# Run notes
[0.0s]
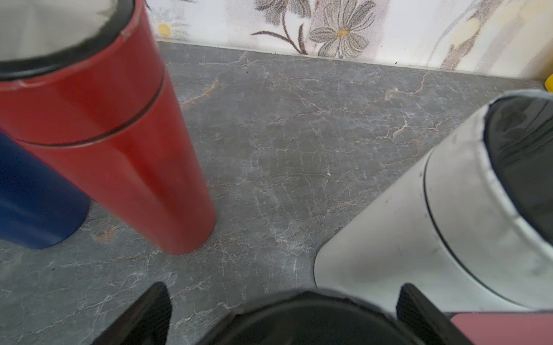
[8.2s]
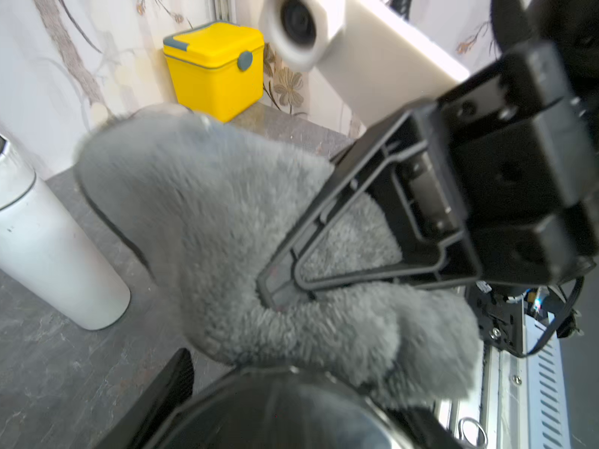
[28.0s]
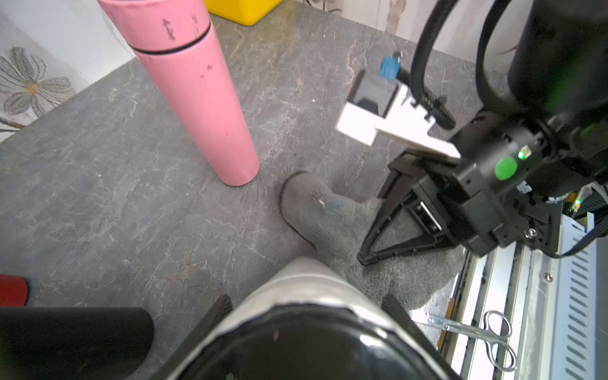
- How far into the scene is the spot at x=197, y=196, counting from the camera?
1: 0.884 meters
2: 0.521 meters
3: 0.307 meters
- 3
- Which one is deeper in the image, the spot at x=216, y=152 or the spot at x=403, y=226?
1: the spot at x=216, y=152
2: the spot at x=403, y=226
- 1
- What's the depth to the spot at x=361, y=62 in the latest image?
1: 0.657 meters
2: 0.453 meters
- 2
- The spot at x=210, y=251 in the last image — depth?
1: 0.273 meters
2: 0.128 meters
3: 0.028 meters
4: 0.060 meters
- 1
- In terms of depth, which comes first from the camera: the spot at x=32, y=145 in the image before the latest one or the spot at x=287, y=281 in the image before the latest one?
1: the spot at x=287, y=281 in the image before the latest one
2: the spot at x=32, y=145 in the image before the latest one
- 1
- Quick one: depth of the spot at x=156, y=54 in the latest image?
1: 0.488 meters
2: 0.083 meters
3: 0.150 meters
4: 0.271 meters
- 3
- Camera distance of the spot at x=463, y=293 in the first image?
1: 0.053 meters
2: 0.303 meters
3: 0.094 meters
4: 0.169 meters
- 3
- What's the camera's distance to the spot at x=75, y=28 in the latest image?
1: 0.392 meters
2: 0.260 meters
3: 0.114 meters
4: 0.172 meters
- 1
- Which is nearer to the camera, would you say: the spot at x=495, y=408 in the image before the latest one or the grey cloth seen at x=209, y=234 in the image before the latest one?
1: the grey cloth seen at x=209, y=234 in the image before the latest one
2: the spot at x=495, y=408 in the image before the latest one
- 1
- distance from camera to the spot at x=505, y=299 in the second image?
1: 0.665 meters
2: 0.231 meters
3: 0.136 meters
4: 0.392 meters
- 4
